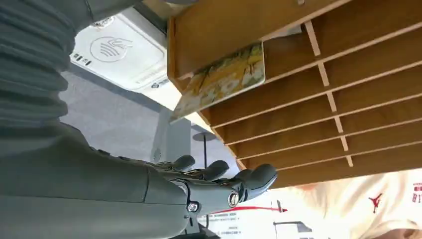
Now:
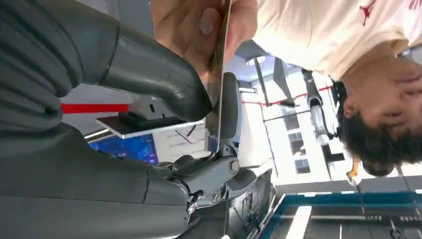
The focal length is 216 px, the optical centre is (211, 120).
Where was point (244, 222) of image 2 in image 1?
out of view
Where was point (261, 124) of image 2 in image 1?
[271, 227]
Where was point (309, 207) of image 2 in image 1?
out of view
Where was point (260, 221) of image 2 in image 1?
out of view
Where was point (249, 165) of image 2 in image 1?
out of view
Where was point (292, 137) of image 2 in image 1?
out of view
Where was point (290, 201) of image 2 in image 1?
out of view
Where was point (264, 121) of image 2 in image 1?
[274, 224]
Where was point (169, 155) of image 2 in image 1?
out of view
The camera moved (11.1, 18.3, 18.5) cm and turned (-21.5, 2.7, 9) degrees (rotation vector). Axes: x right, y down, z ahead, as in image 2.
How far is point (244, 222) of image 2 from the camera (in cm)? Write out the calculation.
Same point in image 1: out of view, so can't triangulate
Depth by eye ≈ 286.9 cm
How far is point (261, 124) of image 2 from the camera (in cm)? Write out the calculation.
Same point in image 1: (271, 227)
Lens distortion: small
Corrected for the turn = (271, 227) rotated by (21.5, -2.7, -9) degrees = (263, 129)
Parallax in y = 129 - 124 = 5 px, too small to triangulate
Depth by eye ≈ 578.2 cm
